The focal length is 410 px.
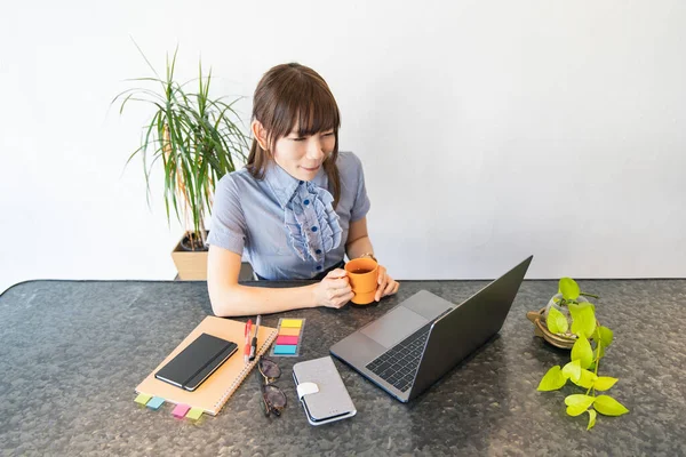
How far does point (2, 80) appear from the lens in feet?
5.86

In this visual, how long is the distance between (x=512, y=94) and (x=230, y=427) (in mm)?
1678

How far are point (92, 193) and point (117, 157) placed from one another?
0.25 meters

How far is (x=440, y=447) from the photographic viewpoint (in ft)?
2.36

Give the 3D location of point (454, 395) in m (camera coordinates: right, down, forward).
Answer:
(0.22, 0.34, 0.82)

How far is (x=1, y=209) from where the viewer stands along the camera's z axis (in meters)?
2.09

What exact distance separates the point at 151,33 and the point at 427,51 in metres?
1.14

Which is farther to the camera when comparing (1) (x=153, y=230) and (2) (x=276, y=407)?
(1) (x=153, y=230)

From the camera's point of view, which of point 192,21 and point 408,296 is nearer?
point 408,296

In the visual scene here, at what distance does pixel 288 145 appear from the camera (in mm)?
1119

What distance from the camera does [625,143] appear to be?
1861 mm

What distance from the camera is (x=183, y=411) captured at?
796 mm

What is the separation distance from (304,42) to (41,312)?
4.36 feet

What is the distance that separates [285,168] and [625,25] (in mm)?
1517

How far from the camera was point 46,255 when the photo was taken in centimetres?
221

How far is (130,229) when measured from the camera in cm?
213

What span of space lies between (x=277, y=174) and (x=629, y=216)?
1.80 meters

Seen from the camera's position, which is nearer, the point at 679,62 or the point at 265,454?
the point at 265,454

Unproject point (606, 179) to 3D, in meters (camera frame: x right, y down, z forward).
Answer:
(1.24, -0.23, 1.94)

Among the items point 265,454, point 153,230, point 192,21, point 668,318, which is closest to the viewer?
point 265,454

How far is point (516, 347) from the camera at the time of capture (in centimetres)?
94

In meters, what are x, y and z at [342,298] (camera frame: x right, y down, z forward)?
(0.00, 0.18, 1.06)

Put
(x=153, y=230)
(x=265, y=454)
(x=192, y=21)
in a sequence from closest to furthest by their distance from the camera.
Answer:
(x=265, y=454), (x=192, y=21), (x=153, y=230)
